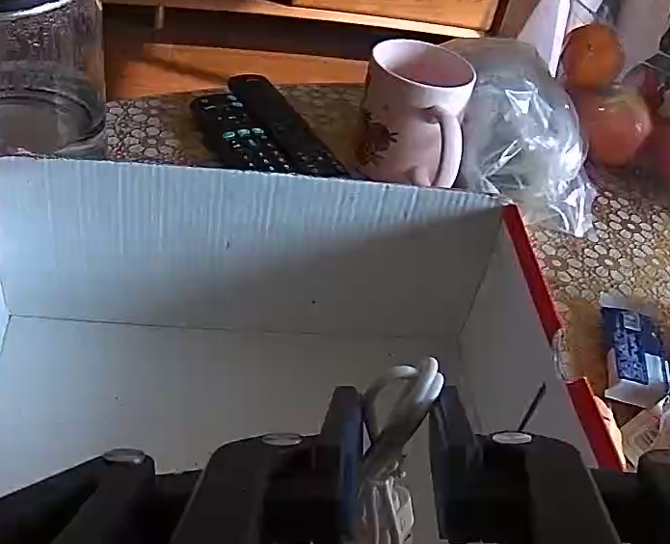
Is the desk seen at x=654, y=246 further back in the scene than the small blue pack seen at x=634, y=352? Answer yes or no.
yes
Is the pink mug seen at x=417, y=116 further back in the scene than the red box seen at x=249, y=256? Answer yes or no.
yes
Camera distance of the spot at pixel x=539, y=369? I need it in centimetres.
approx. 32.4 centimetres
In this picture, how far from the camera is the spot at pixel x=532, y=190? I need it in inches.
approx. 21.3 inches
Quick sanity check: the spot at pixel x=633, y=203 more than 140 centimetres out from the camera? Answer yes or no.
no
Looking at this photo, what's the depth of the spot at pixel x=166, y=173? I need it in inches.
approx. 13.7 inches
